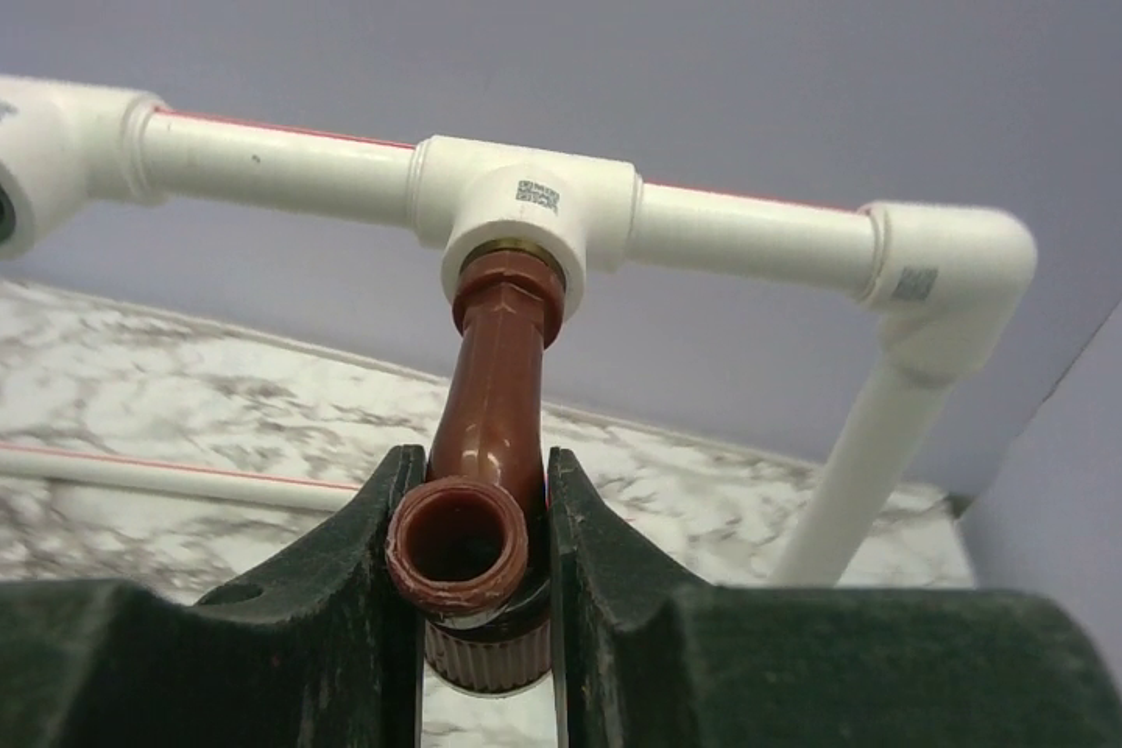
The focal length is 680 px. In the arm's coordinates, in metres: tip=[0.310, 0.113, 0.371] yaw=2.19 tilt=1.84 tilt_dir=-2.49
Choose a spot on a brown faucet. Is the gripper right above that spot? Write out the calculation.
Brown faucet: pixel (468, 533)
Going straight down, the gripper lands at: (491, 463)
Offset right in the image ≈ -0.004 m
Offset up in the image ≈ -0.037 m
Image right, in the arm's axes = (cos(yaw), sin(yaw)) = (cos(2.19), sin(2.19)) = (-0.580, 0.814)
Image up, in the arm's axes = (-sin(yaw), cos(yaw)) = (-0.814, -0.580)
Move = offset right * image right + offset up * image up = -0.004 * (-0.580, 0.814) + (-0.037) * (-0.814, -0.580) = (0.032, 0.018) m
New position = tip + move = (0.310, 0.113) + (0.032, 0.018) = (0.342, 0.131) m
Length of the move = sqrt(0.032^2 + 0.018^2) = 0.037 m
Lined up (within 0.02 m)? 0.037 >= 0.02, so no
